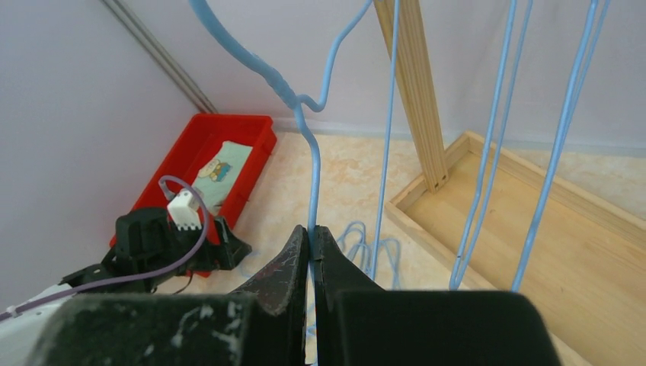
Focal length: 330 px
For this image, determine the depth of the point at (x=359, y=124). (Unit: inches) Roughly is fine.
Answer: about 33 inches
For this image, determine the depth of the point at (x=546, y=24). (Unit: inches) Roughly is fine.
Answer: about 19 inches
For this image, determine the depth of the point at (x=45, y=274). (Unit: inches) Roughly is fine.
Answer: about 28 inches
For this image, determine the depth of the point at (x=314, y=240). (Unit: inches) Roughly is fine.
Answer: about 5 inches
